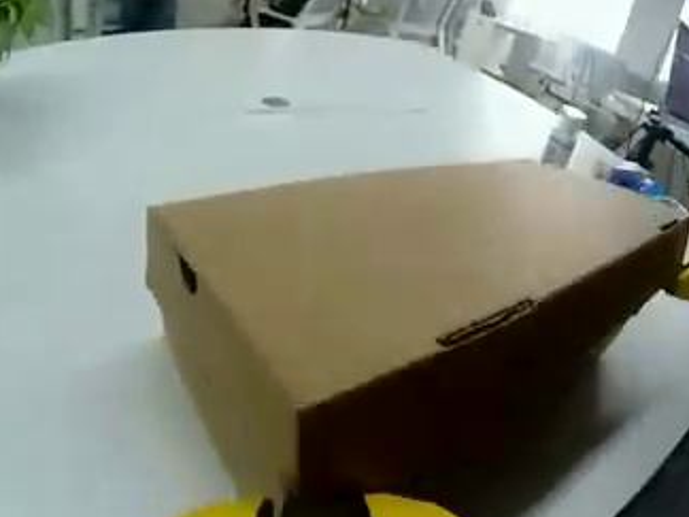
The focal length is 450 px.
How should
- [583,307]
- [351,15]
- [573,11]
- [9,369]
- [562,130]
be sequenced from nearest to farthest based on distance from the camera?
[583,307], [9,369], [562,130], [351,15], [573,11]

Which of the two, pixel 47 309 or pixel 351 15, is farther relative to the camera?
pixel 351 15

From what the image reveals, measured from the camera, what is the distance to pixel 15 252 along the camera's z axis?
0.287 m

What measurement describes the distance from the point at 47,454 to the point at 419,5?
332.2cm

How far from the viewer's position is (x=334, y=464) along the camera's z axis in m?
0.100

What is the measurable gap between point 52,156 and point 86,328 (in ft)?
0.893

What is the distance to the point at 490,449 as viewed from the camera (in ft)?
0.782

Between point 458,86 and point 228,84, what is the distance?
0.503 metres

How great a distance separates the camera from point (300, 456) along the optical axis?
9.4 centimetres

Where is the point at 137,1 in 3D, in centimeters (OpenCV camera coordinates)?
(-123.6, -162.8, 223.4)

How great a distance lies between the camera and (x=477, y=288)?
13.0 centimetres

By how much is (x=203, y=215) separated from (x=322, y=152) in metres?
0.340

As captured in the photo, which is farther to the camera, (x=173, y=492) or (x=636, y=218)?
(x=636, y=218)

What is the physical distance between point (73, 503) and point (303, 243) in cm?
16.9

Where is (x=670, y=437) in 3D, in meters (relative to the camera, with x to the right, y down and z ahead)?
(0.262, 0.132, 0.265)

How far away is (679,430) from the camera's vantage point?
0.893ft

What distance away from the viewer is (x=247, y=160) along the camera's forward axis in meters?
0.453

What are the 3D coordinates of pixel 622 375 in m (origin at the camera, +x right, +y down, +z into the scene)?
(0.230, 0.090, 0.309)

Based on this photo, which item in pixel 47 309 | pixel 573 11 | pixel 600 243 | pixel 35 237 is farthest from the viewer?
pixel 573 11

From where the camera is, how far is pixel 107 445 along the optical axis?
194mm

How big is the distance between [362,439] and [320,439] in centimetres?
1.2

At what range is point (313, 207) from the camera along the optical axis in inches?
7.09

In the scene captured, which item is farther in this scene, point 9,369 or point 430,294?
point 9,369
